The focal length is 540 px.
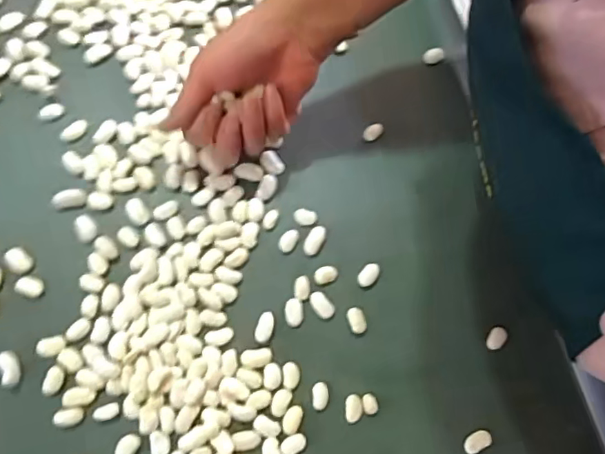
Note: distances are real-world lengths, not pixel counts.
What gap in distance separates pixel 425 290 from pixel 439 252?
0.037 metres

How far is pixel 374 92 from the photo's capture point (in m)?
0.525

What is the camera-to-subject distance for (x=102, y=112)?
492 mm

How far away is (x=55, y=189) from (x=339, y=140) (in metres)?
0.239

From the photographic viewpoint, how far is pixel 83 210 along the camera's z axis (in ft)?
1.509

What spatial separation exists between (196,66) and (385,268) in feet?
0.698

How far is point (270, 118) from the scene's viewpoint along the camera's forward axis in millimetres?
432

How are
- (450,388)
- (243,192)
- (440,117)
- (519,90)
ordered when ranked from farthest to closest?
(440,117) > (243,192) > (450,388) > (519,90)

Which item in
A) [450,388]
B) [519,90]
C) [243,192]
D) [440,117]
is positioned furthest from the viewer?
[440,117]

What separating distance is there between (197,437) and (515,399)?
25.6 cm

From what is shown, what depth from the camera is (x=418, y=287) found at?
451 millimetres

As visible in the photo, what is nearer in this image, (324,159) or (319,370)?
(319,370)

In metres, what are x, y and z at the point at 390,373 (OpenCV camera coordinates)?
(0.074, 0.121, 0.426)

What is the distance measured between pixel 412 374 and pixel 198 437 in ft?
0.567

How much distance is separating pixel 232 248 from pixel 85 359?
13.6 cm

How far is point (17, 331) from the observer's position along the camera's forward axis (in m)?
0.424

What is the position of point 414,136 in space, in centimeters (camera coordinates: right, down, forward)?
(10.9, -8.4, 51.0)

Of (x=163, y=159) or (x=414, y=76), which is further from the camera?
(x=414, y=76)

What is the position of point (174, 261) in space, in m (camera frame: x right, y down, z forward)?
(-0.099, 0.030, 0.446)

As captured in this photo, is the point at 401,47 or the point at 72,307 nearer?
the point at 72,307

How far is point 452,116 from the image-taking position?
1.704ft

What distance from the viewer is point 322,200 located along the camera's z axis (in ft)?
1.552

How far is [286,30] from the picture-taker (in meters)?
0.410
